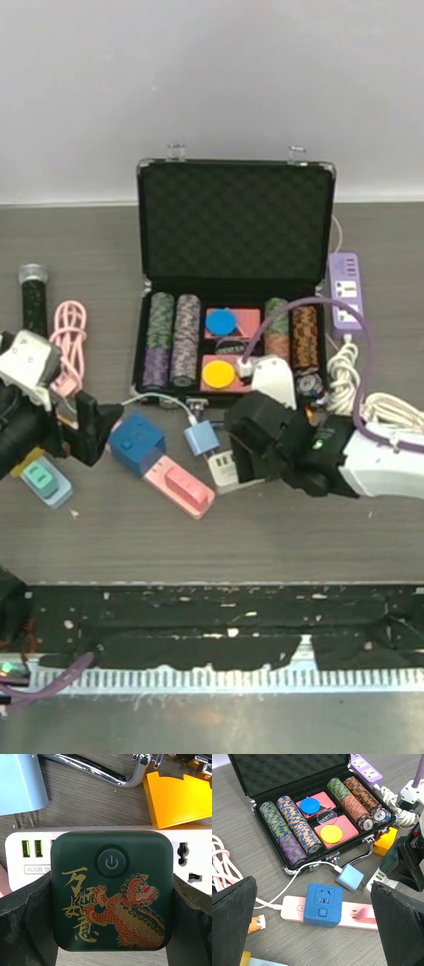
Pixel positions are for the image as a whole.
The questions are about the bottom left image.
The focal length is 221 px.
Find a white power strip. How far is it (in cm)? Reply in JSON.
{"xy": [205, 861], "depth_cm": 15.3}
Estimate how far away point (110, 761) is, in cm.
16.6
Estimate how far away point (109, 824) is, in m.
0.176
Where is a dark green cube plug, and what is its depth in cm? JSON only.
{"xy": [111, 891], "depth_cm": 9.8}
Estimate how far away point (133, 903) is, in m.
0.099
